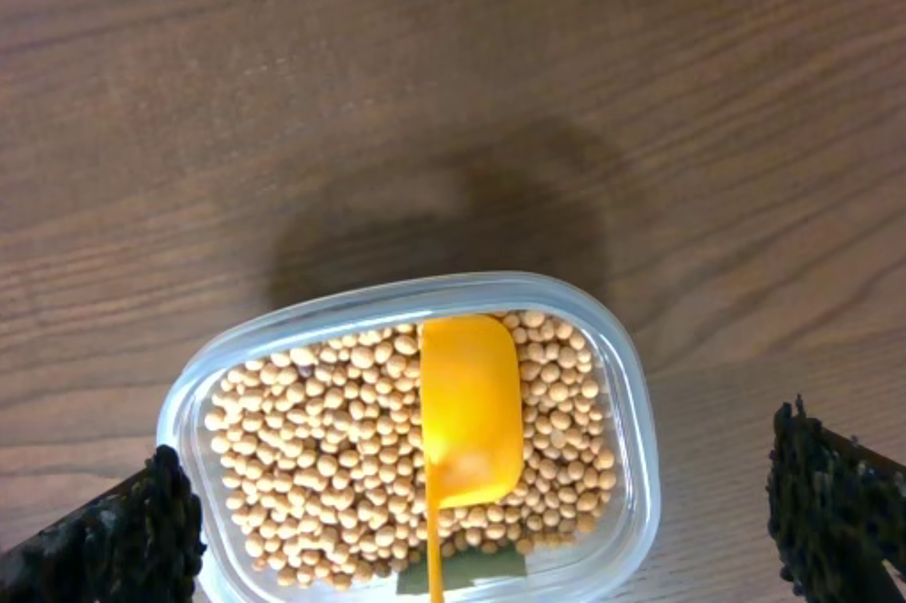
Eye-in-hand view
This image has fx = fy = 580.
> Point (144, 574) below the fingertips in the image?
Yes
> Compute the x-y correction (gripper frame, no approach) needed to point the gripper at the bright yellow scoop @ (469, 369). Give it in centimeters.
Right by 0.2 cm; down by 3.5 cm
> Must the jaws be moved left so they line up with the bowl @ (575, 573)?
No
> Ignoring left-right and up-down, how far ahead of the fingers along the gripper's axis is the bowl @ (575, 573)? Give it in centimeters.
Approx. 7.0 cm
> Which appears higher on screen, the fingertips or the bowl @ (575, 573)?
The fingertips
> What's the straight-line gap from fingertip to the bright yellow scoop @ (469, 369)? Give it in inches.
Approx. 3.8 in
